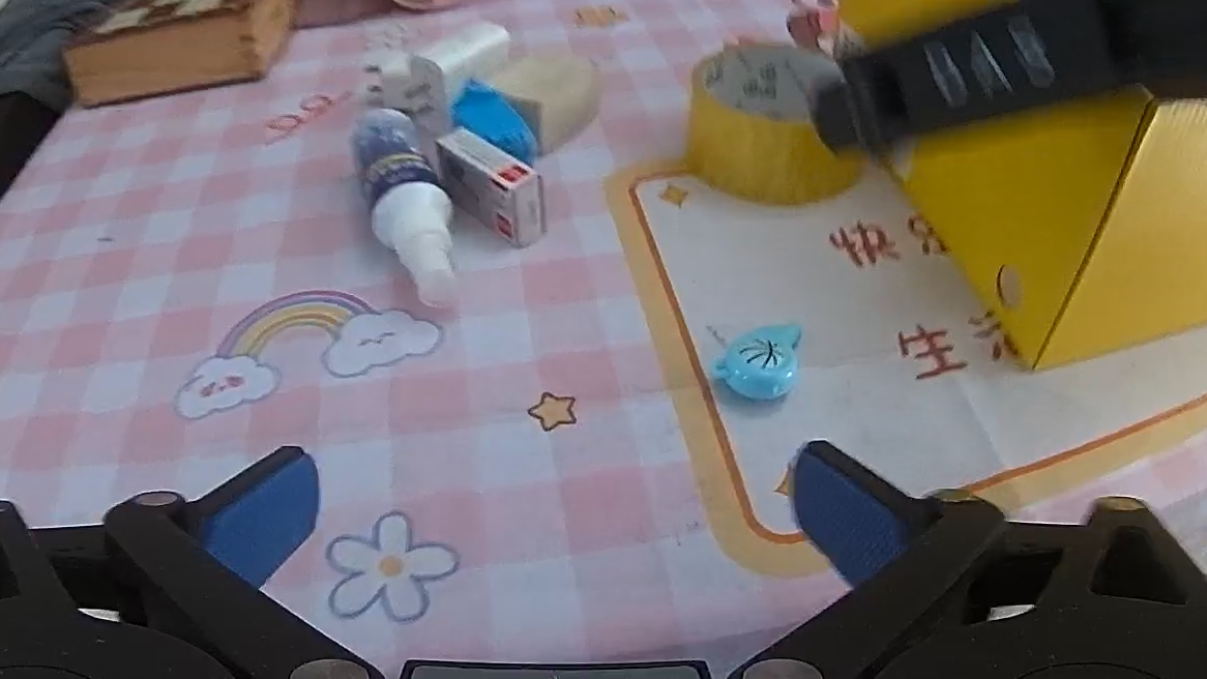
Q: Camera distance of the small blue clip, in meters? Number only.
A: 0.256
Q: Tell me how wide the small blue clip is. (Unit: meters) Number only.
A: 0.030
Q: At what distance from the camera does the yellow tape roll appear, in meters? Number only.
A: 0.321
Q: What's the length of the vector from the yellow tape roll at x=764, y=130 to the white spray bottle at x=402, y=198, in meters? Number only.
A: 0.155
